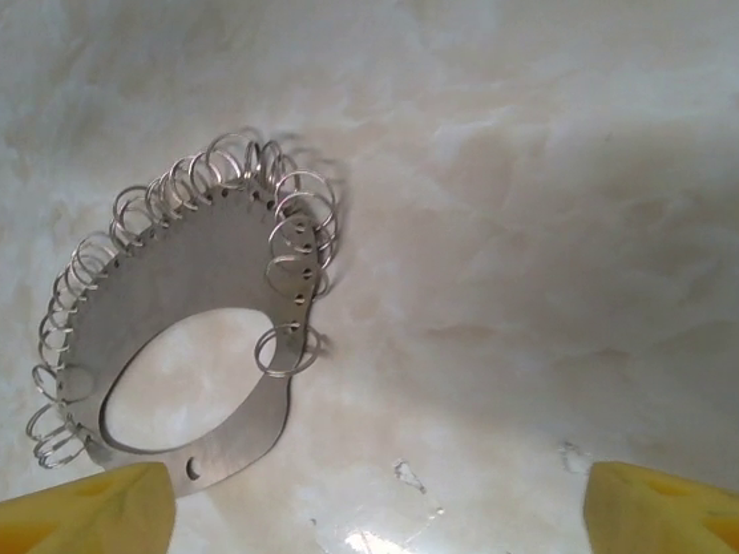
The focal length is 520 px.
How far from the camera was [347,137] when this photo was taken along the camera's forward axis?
0.194 meters

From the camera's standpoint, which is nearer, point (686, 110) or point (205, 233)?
point (686, 110)

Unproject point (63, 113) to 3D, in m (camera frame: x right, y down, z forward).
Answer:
(-0.184, -0.098, 0.316)

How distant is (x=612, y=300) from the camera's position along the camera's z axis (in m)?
0.136

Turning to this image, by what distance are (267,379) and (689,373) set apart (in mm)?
137

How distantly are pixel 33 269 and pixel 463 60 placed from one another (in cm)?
27.2

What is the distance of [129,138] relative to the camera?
0.272m

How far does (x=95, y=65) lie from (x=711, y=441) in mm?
341

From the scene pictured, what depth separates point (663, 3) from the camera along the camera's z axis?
14.1 cm

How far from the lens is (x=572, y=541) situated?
13.2 cm

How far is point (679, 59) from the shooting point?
0.450 feet

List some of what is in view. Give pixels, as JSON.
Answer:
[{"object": "keyring", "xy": [184, 279]}]

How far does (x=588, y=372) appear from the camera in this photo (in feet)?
0.449

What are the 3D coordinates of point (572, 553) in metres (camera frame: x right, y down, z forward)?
(0.052, 0.071, 0.131)

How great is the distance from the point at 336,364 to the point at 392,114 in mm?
89

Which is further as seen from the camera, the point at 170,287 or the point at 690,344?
the point at 170,287

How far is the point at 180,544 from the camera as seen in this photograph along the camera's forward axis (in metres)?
0.208

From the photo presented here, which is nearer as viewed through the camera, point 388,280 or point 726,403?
point 726,403
